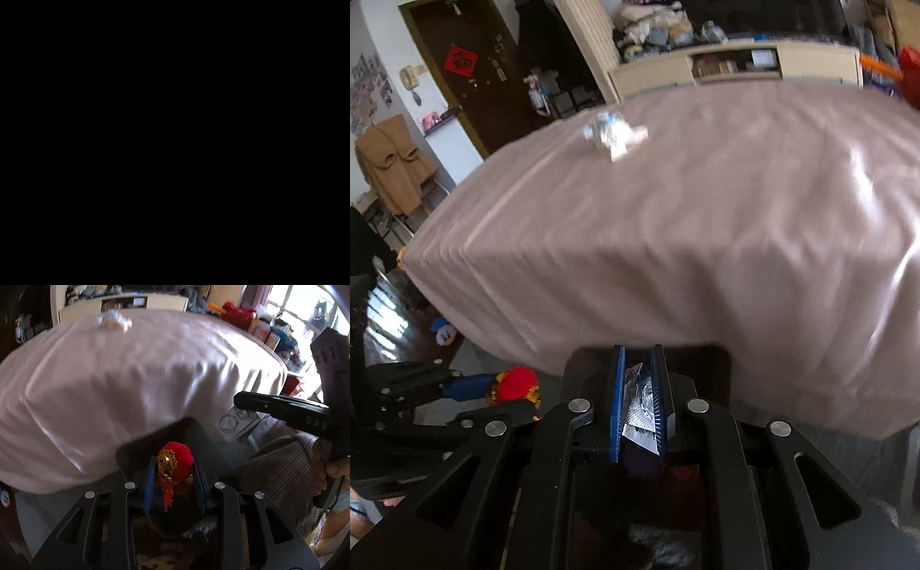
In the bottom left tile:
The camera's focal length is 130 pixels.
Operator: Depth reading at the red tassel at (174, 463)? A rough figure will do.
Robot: From the look of it, the red tassel at (174, 463) is 0.10 m from the camera.
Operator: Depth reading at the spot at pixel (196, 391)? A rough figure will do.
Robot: From the look of it, the spot at pixel (196, 391) is 0.21 m from the camera.
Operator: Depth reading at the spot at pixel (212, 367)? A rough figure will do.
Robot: From the look of it, the spot at pixel (212, 367) is 0.18 m from the camera.
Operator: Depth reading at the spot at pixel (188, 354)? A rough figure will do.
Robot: From the look of it, the spot at pixel (188, 354) is 0.16 m from the camera.
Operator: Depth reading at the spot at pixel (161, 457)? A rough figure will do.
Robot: From the look of it, the spot at pixel (161, 457) is 0.11 m from the camera.
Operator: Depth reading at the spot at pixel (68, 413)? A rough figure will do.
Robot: From the look of it, the spot at pixel (68, 413) is 0.13 m from the camera.
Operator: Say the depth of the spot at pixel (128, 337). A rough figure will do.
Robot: The spot at pixel (128, 337) appears at a camera distance of 0.17 m.
